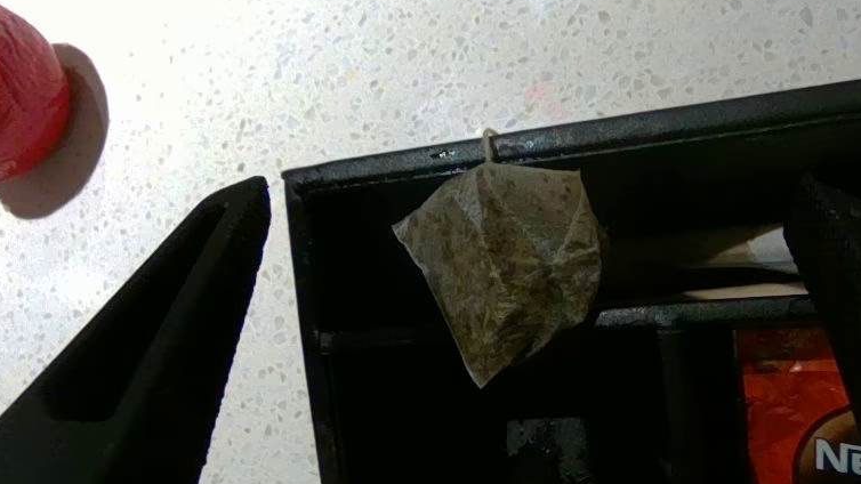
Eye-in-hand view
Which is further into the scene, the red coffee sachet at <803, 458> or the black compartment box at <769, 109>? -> the red coffee sachet
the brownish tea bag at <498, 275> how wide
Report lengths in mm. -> 37 mm
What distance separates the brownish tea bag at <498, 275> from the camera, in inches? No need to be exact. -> 6 in
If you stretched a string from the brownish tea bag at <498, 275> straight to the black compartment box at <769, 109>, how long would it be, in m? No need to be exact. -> 0.06 m
